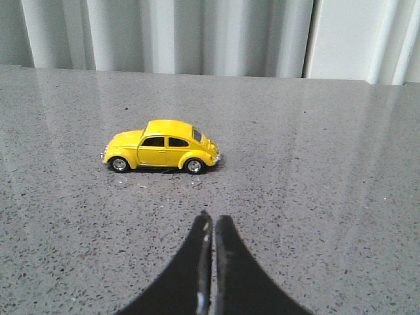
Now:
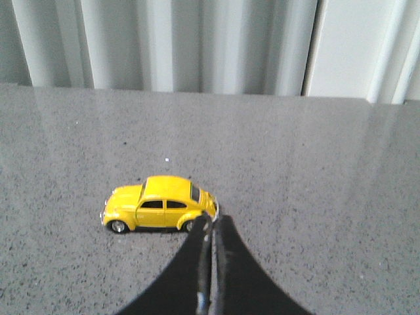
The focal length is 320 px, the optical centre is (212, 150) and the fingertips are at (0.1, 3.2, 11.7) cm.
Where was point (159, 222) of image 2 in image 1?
[160, 162]
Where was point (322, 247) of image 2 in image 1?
[325, 185]
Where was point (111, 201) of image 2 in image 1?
[112, 143]
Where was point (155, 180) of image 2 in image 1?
[157, 122]
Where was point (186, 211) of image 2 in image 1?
[187, 149]
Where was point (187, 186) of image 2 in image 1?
[189, 128]
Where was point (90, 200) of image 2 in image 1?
[91, 148]
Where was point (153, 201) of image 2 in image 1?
[155, 137]
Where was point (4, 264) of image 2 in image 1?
[2, 193]
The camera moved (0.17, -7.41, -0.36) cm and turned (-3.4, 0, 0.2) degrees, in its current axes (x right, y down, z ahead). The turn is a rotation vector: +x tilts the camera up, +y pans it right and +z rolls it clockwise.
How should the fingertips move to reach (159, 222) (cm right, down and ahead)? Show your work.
Match in image 1: (160, 162)
Lens distortion: small
Corrected for the turn = (160, 162) rotated by (3.4, 0, -0.2) degrees = (160, 143)
Shift in y = 143 − 222 = -79 px
Pixels from centre = 143 − 150 = -7 px
Depth = (focal length × move down − pixels from centre × move ahead) / shift = (320 × (-7.41) − (-7) × (-0.36)) / (-79) = (-2371.2 − 2.52) / (-79) = -2373.72 / (-79) = 30.0 cm
Right of the camera = (x − centre x) × depth / focal length = (159 − 212) × 30.0 / 320 = -5.0 cm
Down from the camera = (y − centre y) × depth / focal length = (222 − 150) × 30.0 / 320 = 6.8 cm
Offset = (right, down, depth) − fingertips = (-5.0, 6.8, 30.0) − (0.1, 3.2, 11.7) = (-5.1, 3.6, 18.3) cm
Between the fingers? no
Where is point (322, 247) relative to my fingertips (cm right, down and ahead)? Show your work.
Match in image 1: (325, 185)
Lens distortion: small
Corrected for the turn = (325, 185) rotated by (3.4, 0, -0.2) degrees = (325, 165)
Shift in y = 165 − 247 = -82 px
Pixels from centre = 165 − 150 = 15 px
Depth = (focal length × move down − pixels from centre × move ahead) / shift = (320 × (-7.41) − 15 × (-0.36)) / (-82) = (-2371.2 − (-5.4)) / (-82) = -2365.8 / (-82) = 28.9 cm
Right of the camera ≈ 9.8 cm
Down from the camera ≈ 8.6 cm
Offset = (right, down, depth) − fingertips = (9.8, 8.6, 28.9) − (0.1, 3.2, 11.7) = (9.7, 5.4, 17.2) cm
Between the fingers? no
